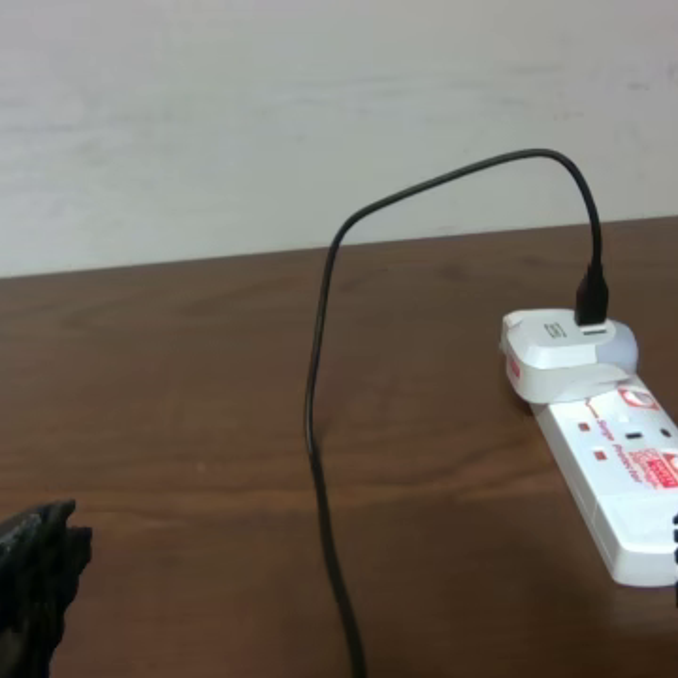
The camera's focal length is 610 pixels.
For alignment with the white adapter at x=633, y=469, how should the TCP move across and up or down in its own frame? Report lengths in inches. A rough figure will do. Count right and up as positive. [5, -4]
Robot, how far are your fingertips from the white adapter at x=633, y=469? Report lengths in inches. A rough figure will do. 9
